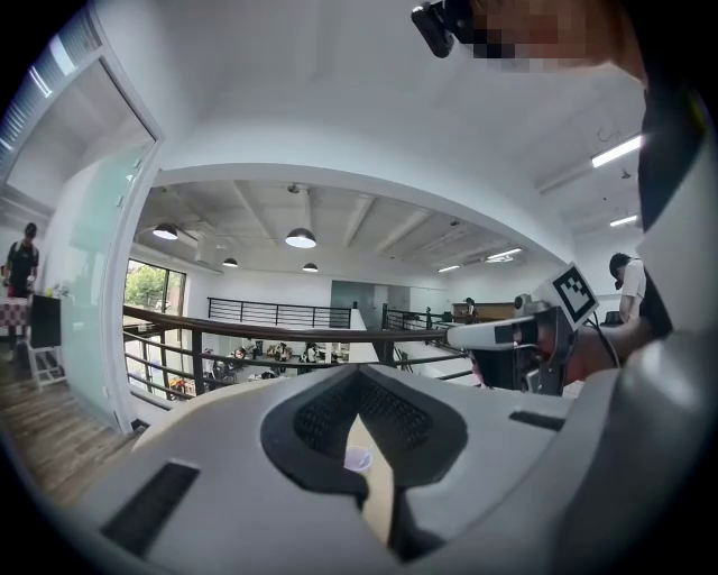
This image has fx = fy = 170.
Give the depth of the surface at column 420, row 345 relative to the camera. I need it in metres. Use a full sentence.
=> The camera is separated from the surface at column 420, row 345 by 4.73 metres.
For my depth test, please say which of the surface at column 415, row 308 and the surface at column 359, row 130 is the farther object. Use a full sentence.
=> Given the surface at column 415, row 308 and the surface at column 359, row 130, the farther one from the lens is the surface at column 415, row 308.
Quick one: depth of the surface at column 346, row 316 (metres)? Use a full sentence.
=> The surface at column 346, row 316 appears at a camera distance of 7.09 metres.
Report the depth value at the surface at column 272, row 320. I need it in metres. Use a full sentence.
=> The surface at column 272, row 320 appears at a camera distance of 6.32 metres.
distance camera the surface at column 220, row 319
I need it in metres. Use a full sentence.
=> The surface at column 220, row 319 lies at roughly 5.71 metres from the camera.
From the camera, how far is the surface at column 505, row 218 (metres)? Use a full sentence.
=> The estimated depth of the surface at column 505, row 218 from the camera is 1.58 metres.
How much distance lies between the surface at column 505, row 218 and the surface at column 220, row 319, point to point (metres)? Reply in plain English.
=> Straight-line distance, the surface at column 505, row 218 to the surface at column 220, row 319: 8.71 metres.
